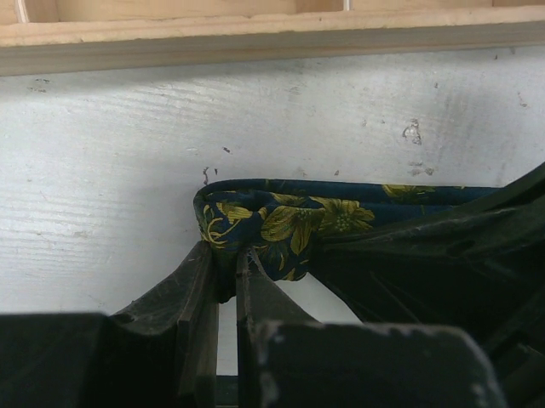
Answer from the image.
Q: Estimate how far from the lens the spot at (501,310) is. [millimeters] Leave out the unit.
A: 122
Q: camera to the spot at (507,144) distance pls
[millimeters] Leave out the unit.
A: 227
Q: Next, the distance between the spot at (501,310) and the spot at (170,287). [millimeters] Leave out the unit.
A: 104
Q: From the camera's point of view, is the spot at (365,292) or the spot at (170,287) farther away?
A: spot at (365,292)
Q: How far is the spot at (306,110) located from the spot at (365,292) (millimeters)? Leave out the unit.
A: 92
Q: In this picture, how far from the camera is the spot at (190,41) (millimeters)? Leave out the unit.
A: 127
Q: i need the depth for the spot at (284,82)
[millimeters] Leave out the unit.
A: 183
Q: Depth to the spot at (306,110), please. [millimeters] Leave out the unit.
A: 189
